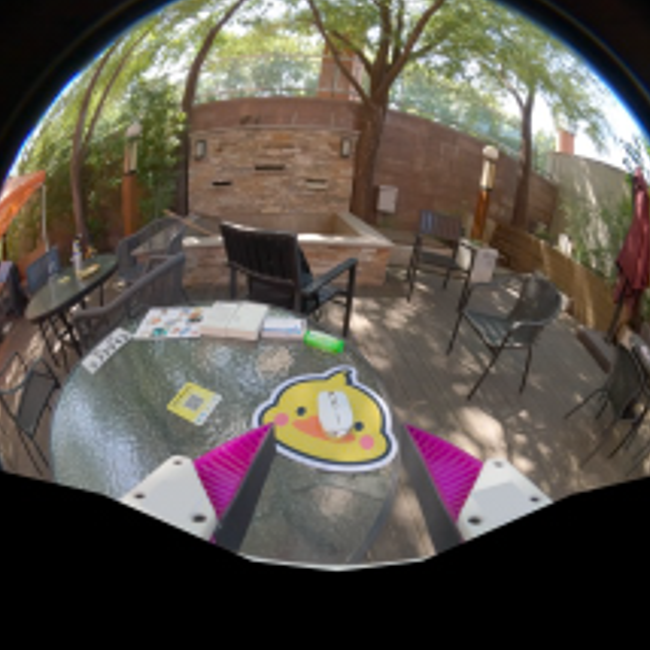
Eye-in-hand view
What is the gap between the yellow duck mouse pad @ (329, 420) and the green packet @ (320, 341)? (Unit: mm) 59
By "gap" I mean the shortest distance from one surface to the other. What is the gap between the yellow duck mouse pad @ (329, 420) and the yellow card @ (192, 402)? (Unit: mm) 77
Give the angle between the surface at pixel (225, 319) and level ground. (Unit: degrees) 2
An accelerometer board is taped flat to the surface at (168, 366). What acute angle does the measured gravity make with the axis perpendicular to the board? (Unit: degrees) 0
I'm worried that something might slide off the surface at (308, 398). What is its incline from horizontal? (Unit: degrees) 3
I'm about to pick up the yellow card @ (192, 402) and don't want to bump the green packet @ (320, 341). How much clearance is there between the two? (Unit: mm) 235
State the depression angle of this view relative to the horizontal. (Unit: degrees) 33
